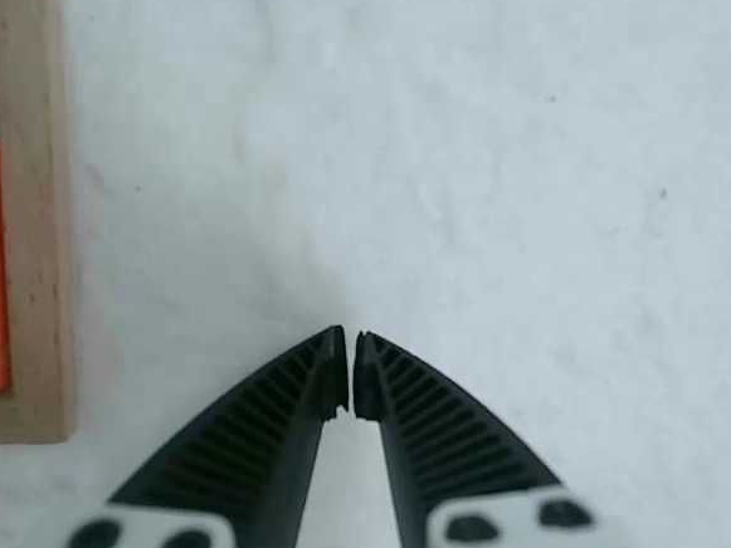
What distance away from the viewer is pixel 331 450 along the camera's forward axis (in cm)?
13.2

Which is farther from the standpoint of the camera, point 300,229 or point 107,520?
point 300,229

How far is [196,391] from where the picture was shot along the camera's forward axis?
0.417 feet

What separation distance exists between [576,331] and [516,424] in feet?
0.086

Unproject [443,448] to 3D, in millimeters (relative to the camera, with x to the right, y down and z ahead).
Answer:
(13, 28, 92)

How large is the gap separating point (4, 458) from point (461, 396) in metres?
0.100

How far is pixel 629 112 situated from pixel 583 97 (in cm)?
1.1

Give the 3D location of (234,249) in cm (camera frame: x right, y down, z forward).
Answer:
(-2.8, -0.5, 12.3)

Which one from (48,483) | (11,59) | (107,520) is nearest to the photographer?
(107,520)

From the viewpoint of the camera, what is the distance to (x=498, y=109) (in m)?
0.122

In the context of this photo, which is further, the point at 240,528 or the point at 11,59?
the point at 11,59

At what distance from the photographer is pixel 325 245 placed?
0.406 ft

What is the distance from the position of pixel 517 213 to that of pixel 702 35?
5.6cm

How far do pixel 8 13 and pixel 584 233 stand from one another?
123mm

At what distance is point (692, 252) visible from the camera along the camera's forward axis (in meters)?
0.130

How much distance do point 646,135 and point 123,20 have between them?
11.3 cm

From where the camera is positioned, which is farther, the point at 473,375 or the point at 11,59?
the point at 473,375

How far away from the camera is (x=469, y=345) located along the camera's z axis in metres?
0.130

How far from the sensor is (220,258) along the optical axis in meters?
0.123

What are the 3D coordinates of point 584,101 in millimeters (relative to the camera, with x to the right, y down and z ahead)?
(48, -38, 123)

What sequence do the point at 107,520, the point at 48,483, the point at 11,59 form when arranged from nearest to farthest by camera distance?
the point at 107,520
the point at 11,59
the point at 48,483

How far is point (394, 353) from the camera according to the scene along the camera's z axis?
0.116 meters

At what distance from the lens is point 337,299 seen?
0.126 meters
